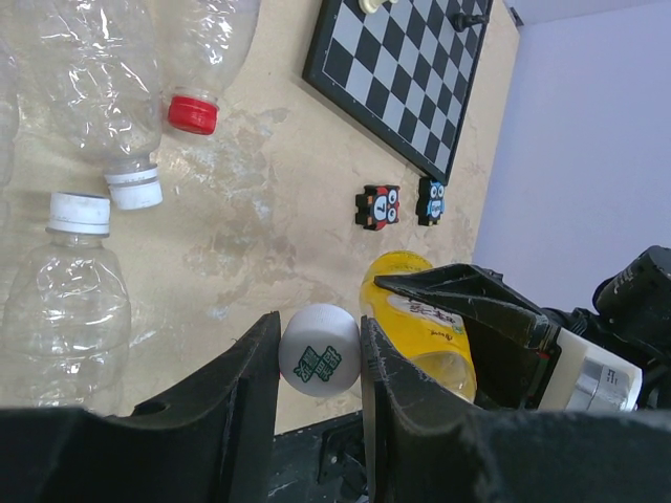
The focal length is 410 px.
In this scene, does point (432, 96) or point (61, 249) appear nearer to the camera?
point (61, 249)

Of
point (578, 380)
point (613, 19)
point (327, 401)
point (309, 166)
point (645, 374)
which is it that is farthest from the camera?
point (613, 19)

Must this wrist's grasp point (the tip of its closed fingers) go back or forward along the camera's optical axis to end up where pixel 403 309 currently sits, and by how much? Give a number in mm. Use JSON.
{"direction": "forward", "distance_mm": 119}

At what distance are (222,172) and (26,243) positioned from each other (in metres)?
0.15

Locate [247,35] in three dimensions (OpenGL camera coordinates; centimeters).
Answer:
(-6.7, 15.7, -29.0)

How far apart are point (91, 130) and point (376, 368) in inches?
8.98

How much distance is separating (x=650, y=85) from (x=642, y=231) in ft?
0.81

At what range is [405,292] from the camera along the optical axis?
0.29 metres

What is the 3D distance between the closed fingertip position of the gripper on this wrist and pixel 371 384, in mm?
65

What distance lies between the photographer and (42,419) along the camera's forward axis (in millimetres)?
33

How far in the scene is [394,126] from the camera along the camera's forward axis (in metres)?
0.49

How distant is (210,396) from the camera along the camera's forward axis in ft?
0.25

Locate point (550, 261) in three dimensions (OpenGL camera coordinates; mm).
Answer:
(379, -12, -738)

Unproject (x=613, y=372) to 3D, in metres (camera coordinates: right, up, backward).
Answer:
(0.143, -0.062, -0.213)

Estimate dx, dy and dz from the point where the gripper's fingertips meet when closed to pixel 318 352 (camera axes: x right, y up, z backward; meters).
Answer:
(0.000, -0.008, 0.014)

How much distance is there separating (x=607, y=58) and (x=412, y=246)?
20.25 inches

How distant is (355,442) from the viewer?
0.55 meters

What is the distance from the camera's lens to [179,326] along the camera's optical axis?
341 millimetres

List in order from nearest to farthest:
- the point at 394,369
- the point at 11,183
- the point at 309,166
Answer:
the point at 394,369 → the point at 11,183 → the point at 309,166

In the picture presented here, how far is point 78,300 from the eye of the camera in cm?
23.8

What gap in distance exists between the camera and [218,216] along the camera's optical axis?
1.146 ft

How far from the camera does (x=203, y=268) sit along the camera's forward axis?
34.8 centimetres

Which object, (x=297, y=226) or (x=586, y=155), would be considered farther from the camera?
(x=586, y=155)

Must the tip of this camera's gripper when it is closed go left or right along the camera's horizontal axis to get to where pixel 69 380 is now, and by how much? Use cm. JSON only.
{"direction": "left", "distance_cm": 15.2}

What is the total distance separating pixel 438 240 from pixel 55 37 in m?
0.57

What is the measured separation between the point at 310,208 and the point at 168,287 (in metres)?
0.17

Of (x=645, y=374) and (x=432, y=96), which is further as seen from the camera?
(x=432, y=96)
